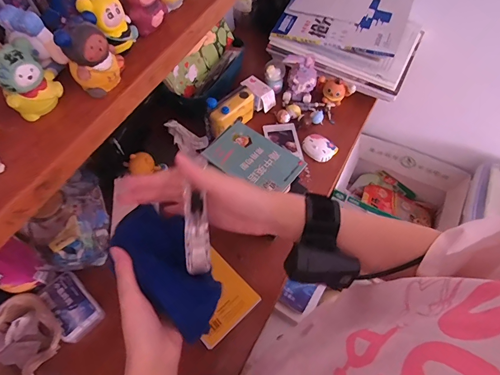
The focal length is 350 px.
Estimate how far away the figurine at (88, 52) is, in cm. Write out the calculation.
Opposite edges: (63, 26), (114, 87)
Real size ≈ 6.3 cm
Size in pixels = sqrt((114 - 63)^2 + (87 - 26)^2) = 80 px
Depth = focal length * real size / size in pixels = 350 * 6.3 / 80 = 27.6 cm
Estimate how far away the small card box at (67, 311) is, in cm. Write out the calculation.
Opposite edges: (50, 281), (89, 331)
Real size ≈ 9.5 cm
Size in pixels = sqrt((89 - 50)^2 + (331 - 281)^2) = 63 px
Depth = focal length * real size / size in pixels = 350 * 9.5 / 63 = 52.8 cm
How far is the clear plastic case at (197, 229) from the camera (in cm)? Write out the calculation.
Opposite edges: (195, 189), (198, 274)
Real size ≈ 8.4 cm
Size in pixels = sqrt((198 - 195)^2 + (274 - 189)^2) = 85 px
Depth = focal length * real size / size in pixels = 350 * 8.4 / 85 = 34.6 cm
